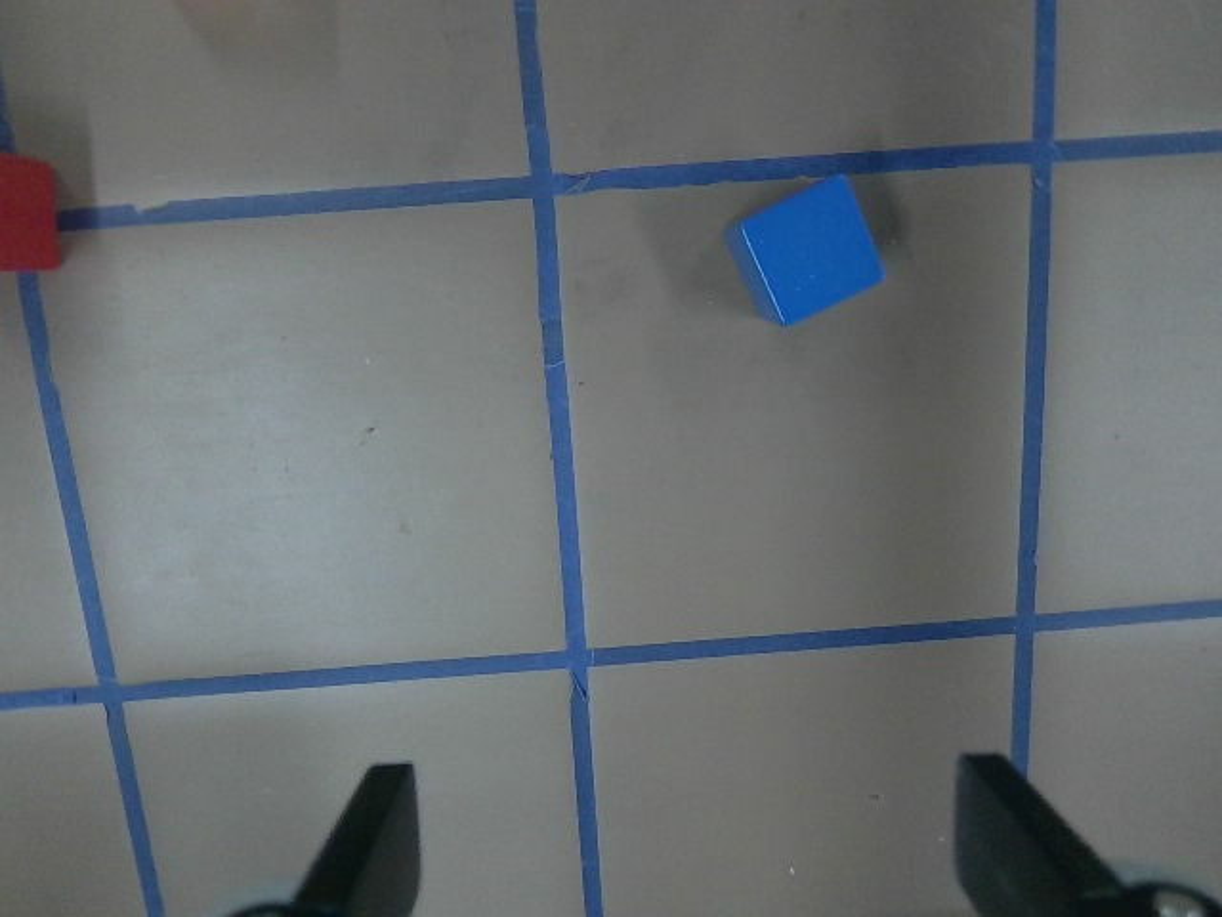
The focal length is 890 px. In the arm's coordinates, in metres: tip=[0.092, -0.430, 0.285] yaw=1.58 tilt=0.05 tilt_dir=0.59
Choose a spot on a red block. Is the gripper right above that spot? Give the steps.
Red block: pixel (27, 180)
Going straight down, the gripper lands at: (625, 488)
Error right in the picture ≈ -0.260 m
Error up in the picture ≈ 0.151 m
Picture right, in the arm's axes = (cos(yaw), sin(yaw)) = (cos(1.58), sin(1.58)) = (-0.009, 1.000)
Picture up, in the arm's axes = (-sin(yaw), cos(yaw)) = (-1.000, -0.009)
Move = error right * picture right + error up * picture up = -0.260 * (-0.009, 1.000) + 0.151 * (-1.000, -0.009) = (-0.149, -0.261) m
New position = tip + move = (0.092, -0.430) + (-0.149, -0.261) = (-0.057, -0.691) m
Distance to move = sqrt((-0.149)^2 + (-0.261)^2) = 0.301 m
Lined up (within 0.02 m)? 0.301 >= 0.02, so no
